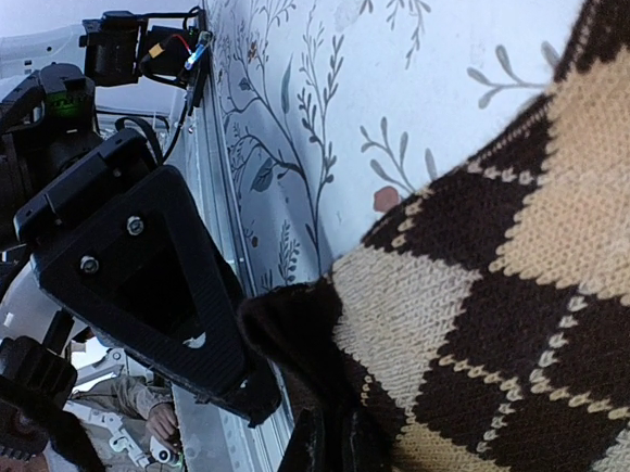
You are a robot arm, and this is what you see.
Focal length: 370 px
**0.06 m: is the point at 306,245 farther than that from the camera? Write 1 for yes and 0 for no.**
1

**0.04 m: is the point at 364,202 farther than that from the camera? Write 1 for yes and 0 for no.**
1

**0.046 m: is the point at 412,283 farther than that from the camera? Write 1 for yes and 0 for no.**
1

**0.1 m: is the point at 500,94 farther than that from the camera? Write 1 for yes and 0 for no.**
0

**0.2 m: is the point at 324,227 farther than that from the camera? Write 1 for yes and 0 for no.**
0

